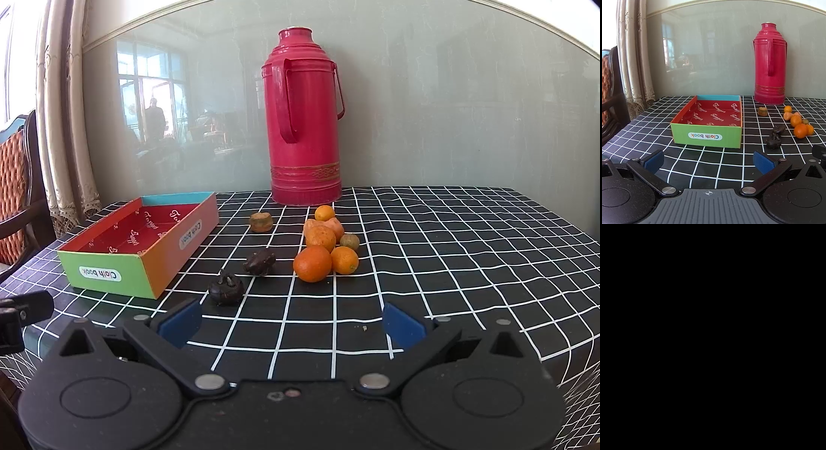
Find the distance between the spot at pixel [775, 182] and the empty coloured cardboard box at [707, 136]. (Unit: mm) Just about 230 millimetres.
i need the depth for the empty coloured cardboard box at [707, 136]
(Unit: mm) Around 290 millimetres.
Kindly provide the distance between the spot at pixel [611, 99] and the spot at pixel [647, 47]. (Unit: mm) That's roughly 344 millimetres.
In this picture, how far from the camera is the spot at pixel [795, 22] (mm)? Looks like 491 millimetres.
